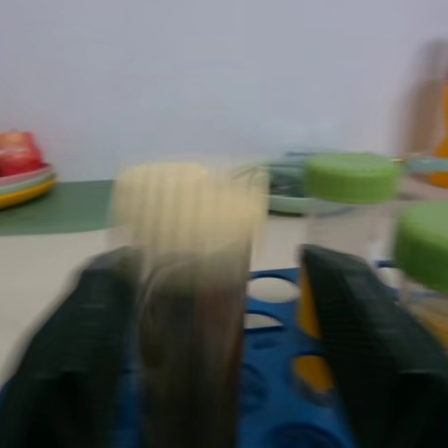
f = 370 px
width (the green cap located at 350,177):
3.1 centimetres
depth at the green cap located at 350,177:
12.8 centimetres
